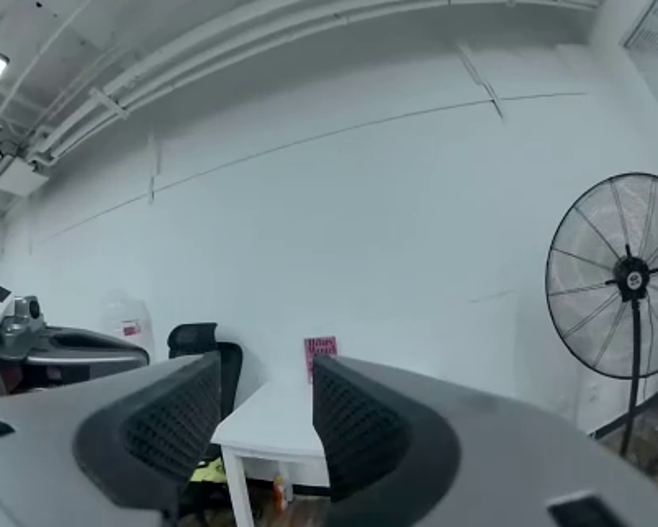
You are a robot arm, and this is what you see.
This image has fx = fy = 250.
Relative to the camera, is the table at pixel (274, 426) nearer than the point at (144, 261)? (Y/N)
Y
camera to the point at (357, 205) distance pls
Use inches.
52.5
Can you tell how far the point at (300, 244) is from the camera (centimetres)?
135.4
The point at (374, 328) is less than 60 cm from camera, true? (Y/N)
N
